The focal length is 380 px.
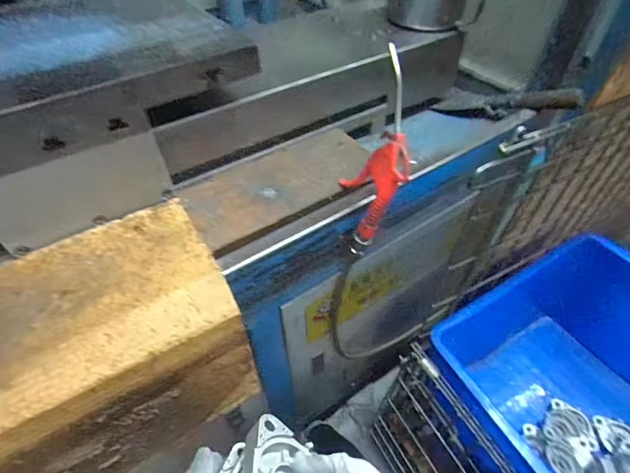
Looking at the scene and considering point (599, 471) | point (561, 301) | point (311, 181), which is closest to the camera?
point (311, 181)

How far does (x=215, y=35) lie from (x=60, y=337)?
0.355 metres

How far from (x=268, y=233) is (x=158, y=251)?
0.123 m

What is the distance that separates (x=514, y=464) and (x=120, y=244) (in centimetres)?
61.1

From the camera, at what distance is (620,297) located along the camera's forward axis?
2.540ft

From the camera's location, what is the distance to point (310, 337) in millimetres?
621

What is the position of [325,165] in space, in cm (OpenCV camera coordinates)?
(1.5, -10.2, 54.3)

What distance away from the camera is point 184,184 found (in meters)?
0.496

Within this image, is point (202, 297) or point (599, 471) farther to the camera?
point (599, 471)

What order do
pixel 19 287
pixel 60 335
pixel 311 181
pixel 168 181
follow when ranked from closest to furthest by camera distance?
pixel 60 335, pixel 19 287, pixel 168 181, pixel 311 181

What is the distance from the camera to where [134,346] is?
1.171 feet

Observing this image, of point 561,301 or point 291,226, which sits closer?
point 291,226

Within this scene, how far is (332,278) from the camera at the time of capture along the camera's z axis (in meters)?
0.529

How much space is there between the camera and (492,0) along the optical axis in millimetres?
679

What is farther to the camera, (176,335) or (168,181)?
(168,181)

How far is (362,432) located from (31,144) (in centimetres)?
100.0

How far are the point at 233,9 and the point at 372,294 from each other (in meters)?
0.809

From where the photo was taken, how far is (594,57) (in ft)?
1.810

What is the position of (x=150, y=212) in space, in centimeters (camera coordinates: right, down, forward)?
(-19.7, -2.9, 45.6)

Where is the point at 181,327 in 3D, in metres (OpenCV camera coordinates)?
(-0.131, 0.089, 0.371)

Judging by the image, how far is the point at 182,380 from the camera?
40.9cm

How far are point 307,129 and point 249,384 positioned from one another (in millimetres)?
375

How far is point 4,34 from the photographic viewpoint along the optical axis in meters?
0.439
